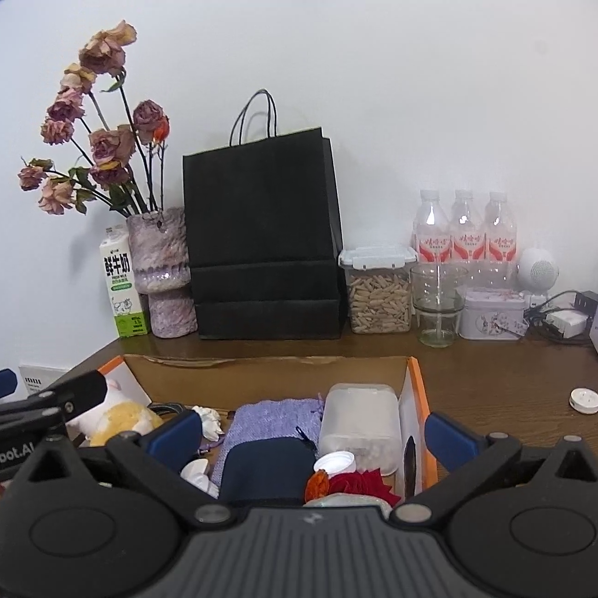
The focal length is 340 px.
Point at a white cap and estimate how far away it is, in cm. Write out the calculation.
Position in the image: (335, 461)
Opposite edges: (314, 469), (355, 459)
Span in the image = √((355 - 314)² + (469 - 459)²) = 42 px
Actual span ≈ 2.9 cm
Depth = focal length × actual span / span in the image = 340 × 2.9 / 42 = 23.5 cm
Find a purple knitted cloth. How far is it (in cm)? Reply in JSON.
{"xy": [268, 419], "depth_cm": 30.5}
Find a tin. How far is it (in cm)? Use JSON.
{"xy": [493, 315], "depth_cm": 46.5}
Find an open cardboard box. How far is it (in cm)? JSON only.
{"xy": [415, 387], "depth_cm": 25.7}
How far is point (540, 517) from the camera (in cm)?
4.7
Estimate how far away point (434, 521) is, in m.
0.054
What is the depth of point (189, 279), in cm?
58.7
